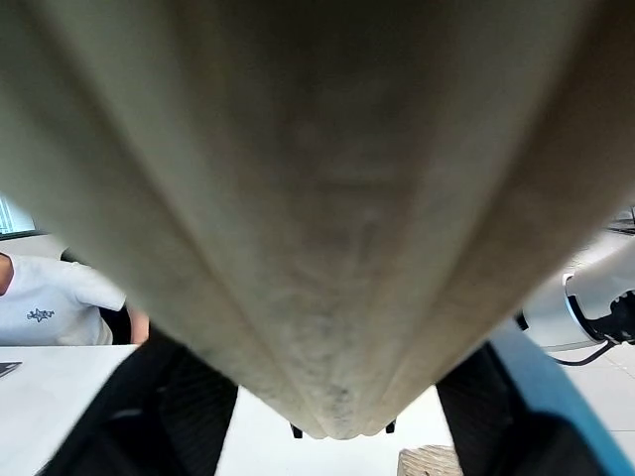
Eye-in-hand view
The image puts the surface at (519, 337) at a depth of 61mm.
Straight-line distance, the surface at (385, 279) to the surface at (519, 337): 36mm.
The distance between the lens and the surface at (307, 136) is 36mm.
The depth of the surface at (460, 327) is 54mm.
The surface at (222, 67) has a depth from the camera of 33mm.
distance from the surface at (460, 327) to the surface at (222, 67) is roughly 53mm
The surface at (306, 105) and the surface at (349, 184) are 10mm apart.
